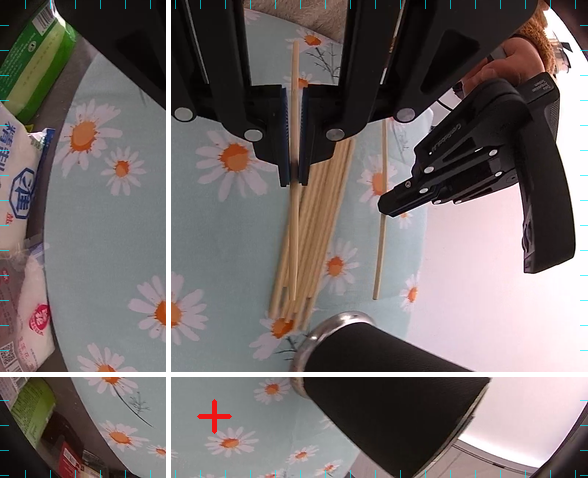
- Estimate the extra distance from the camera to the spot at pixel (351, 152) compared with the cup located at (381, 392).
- 0.090 m
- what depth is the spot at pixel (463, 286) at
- 1.033 m
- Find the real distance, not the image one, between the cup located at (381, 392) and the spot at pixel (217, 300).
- 0.143 m
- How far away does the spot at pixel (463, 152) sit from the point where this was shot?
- 0.100 m
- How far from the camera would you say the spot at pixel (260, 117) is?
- 0.074 m
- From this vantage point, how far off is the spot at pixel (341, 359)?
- 0.171 m
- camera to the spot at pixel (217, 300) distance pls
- 0.165 m
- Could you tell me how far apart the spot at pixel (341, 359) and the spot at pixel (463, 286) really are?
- 1.291 m
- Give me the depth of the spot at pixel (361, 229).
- 0.226 m
